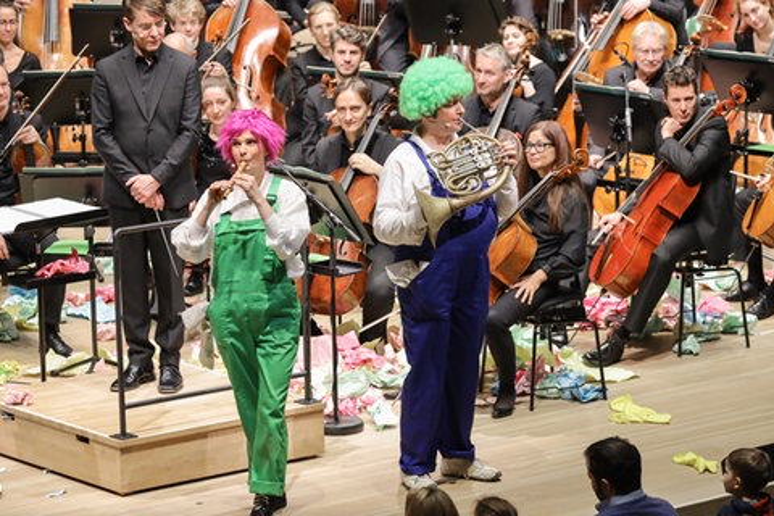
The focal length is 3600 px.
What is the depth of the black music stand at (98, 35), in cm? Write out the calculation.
Endpoints: (71, 38), (129, 39)
True size ≈ 28.0 cm
Size in the image = √((129 − 71)² + (39 − 38)²) = 58 px
Depth = focal length × true size / size in the image = 3600 × 28.0 / 58 = 1737.9 cm
